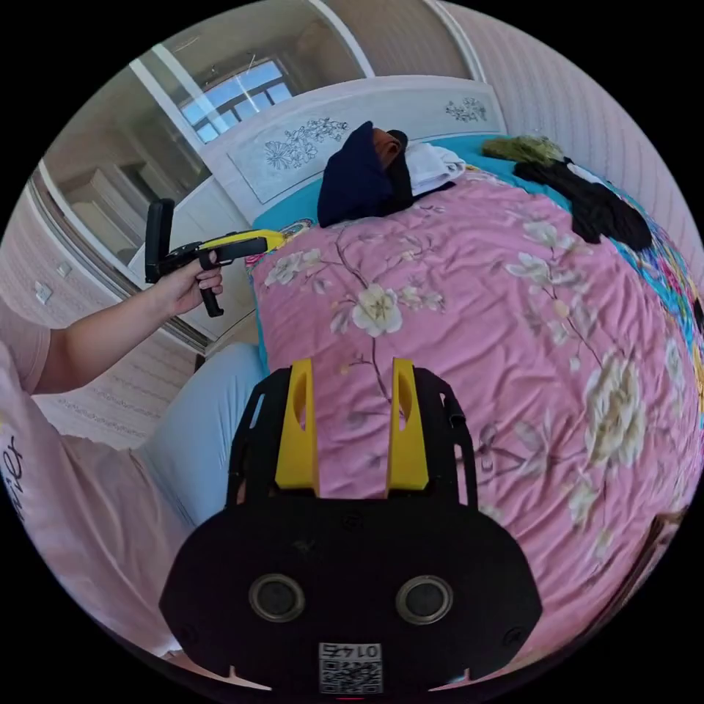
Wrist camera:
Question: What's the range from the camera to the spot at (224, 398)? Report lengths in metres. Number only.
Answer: 0.340

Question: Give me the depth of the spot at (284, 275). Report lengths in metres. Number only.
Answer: 0.426

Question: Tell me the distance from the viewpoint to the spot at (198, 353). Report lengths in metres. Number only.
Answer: 1.355

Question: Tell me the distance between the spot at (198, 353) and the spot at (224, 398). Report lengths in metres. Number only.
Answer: 1.408

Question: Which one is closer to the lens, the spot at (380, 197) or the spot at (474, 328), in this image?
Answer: spot at (474, 328)

